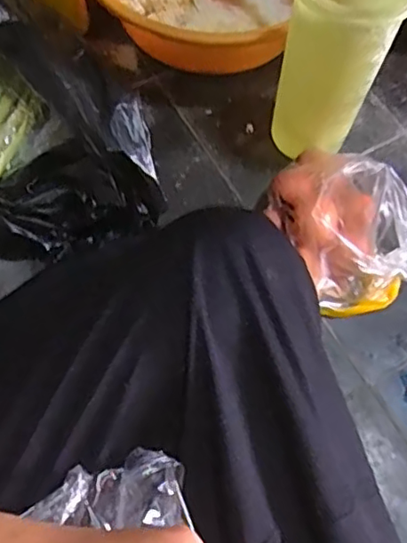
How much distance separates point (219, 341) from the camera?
363 millimetres

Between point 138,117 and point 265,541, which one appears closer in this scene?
point 265,541

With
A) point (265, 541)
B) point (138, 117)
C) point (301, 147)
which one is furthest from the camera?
point (301, 147)

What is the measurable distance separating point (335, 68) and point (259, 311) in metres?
0.239

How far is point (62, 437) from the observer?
14.30 inches

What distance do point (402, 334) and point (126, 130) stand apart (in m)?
0.309

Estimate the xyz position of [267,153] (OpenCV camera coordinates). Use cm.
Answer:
(6.8, -12.5, 64.0)

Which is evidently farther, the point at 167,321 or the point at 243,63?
the point at 243,63

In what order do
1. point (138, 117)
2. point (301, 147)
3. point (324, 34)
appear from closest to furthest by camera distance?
point (324, 34) < point (138, 117) < point (301, 147)

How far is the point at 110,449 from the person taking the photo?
35.4 cm

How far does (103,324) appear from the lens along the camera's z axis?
0.376 metres

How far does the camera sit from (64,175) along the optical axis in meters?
0.522

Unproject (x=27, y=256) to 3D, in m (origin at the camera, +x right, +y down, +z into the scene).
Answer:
(-0.172, -0.015, 0.582)

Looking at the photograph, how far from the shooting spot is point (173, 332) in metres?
0.363

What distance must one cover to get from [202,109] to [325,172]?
0.190 metres

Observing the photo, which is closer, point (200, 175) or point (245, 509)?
point (245, 509)

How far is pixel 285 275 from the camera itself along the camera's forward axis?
0.395 metres

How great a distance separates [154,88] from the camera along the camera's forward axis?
65.4 cm

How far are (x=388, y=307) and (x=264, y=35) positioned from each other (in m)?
0.280

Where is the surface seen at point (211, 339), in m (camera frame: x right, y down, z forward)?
(0.005, 0.040, 0.362)

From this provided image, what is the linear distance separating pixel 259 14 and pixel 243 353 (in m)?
0.466

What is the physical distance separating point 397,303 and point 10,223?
1.193 feet

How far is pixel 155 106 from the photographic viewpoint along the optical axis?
25.39 inches
